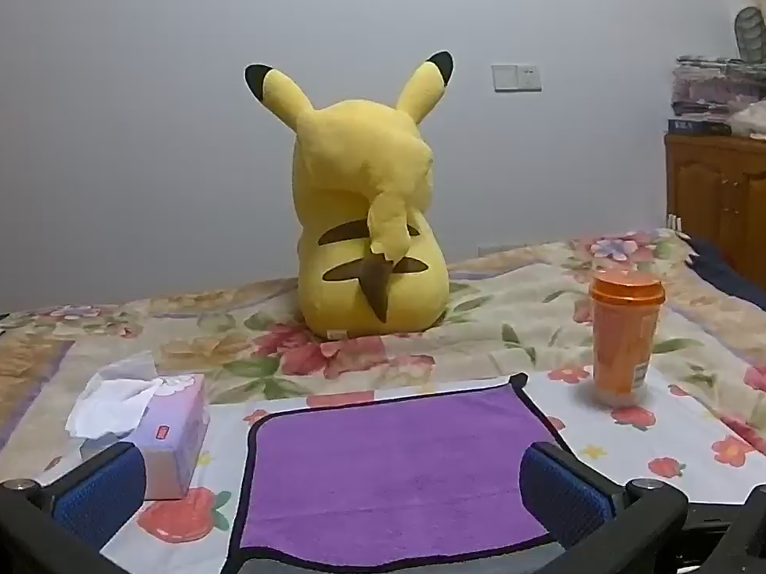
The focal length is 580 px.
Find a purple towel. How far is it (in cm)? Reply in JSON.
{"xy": [416, 479], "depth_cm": 48.5}
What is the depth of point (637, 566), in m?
0.07
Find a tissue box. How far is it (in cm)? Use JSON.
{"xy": [172, 426], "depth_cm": 50.1}
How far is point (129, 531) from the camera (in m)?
0.44
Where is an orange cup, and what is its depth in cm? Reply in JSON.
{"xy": [625, 298], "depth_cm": 52.7}
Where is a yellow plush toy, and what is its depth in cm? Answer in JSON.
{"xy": [368, 253], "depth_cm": 82.0}
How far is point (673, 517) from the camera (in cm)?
7.7
